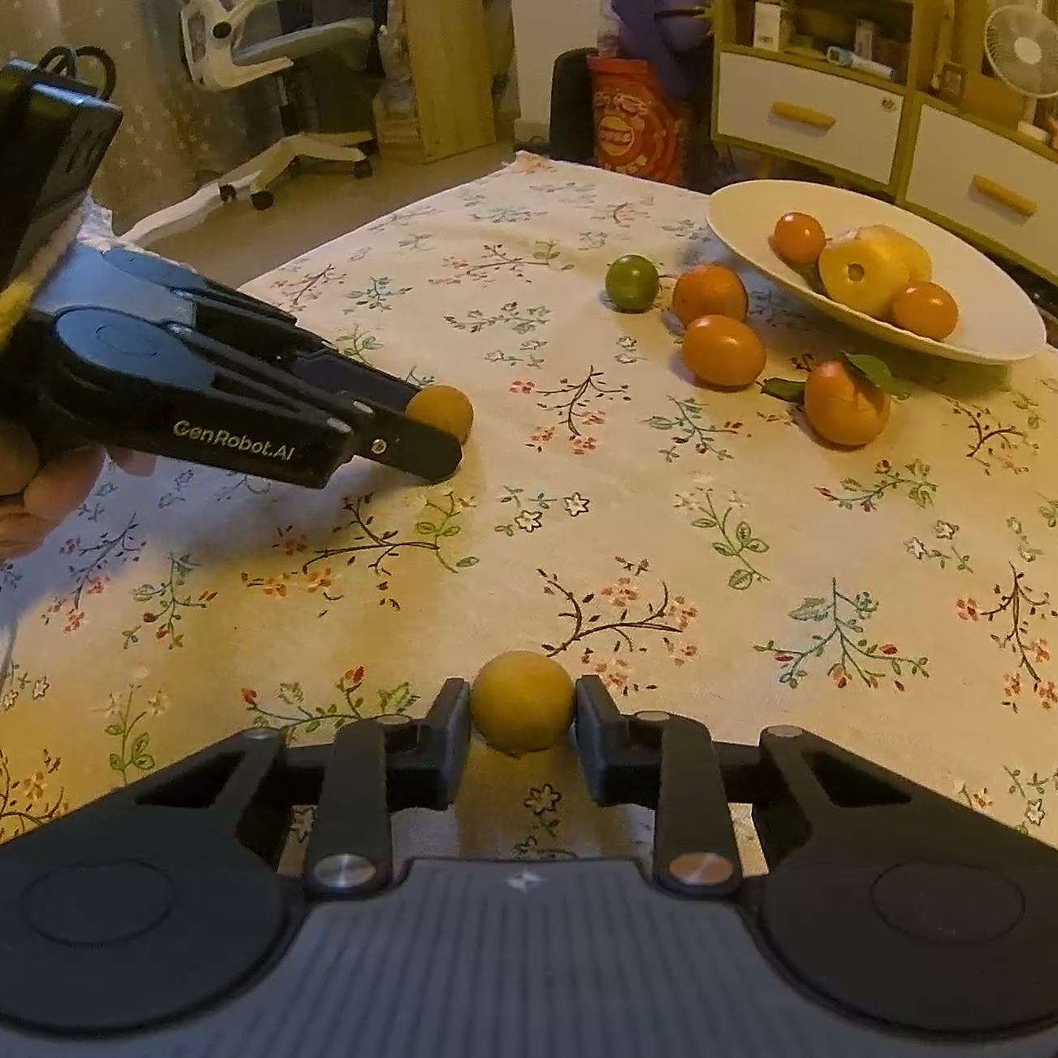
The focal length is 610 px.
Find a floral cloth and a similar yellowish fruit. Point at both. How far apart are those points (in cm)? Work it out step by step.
Floral cloth: pixel (954, 596), depth ≈ 17.2 cm
Similar yellowish fruit: pixel (519, 688), depth ≈ 13.3 cm
Gap across the image ≈ 15.2 cm
Depth gap = 17.2 − 13.3 = 3.9 cm
Straight-line distance = √(gap across the image² + depth gap²) = √(15.2² + 3.9²) = 15.7 cm
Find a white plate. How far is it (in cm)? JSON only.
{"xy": [998, 328], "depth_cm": 24.3}
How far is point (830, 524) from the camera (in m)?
0.200
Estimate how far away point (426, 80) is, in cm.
133.7
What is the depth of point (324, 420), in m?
0.151
